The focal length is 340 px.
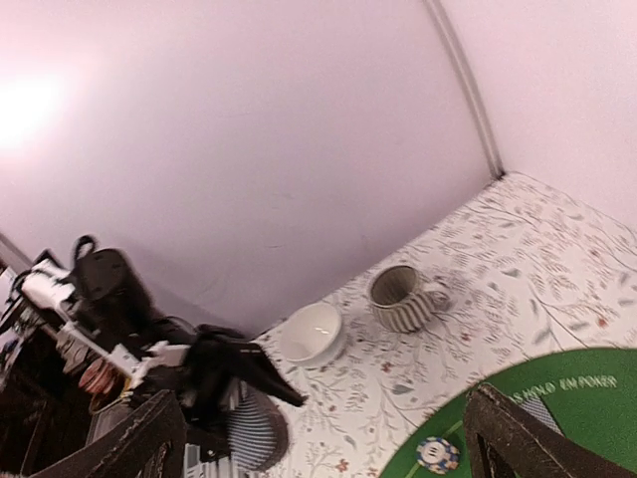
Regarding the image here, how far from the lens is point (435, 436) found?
355 millimetres

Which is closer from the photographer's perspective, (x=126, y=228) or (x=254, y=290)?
(x=126, y=228)

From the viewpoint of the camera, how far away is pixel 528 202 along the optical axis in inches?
22.26

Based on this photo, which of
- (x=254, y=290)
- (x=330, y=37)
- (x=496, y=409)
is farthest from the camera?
(x=254, y=290)

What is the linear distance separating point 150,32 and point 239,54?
16.7 centimetres

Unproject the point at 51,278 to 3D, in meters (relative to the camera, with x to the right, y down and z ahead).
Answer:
(-0.371, 0.057, 0.364)

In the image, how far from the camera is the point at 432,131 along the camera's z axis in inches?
25.61

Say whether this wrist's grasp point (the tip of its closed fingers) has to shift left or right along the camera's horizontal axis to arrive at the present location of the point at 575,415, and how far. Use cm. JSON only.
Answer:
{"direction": "right", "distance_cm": 28.8}

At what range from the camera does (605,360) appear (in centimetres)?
29.1

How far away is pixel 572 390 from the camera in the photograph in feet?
0.966

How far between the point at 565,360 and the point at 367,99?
538mm

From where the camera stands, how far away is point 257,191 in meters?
0.633

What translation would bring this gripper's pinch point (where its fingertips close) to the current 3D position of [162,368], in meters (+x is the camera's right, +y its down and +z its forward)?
(-0.110, 0.038, 0.111)

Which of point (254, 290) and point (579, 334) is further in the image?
point (254, 290)

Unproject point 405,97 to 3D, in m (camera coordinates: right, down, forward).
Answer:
(0.165, -0.271, 0.608)

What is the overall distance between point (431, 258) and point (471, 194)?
23.6 cm

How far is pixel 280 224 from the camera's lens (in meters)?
0.671

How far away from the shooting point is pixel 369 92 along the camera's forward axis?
591 millimetres

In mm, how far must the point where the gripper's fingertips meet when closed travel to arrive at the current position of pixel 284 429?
143

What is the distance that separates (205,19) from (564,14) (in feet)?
1.812

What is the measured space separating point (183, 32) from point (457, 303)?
0.640 m

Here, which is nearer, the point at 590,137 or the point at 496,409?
the point at 496,409

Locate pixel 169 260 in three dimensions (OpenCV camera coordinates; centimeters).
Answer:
(-31.0, 4.8, 65.2)

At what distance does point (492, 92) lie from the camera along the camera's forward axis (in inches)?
22.32

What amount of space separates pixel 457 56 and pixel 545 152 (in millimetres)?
253

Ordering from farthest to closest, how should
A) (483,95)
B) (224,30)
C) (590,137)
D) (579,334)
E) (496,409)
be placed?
(483,95) → (224,30) → (590,137) → (579,334) → (496,409)

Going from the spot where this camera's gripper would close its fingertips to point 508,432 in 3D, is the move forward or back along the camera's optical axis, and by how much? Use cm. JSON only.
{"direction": "back", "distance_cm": 2.5}
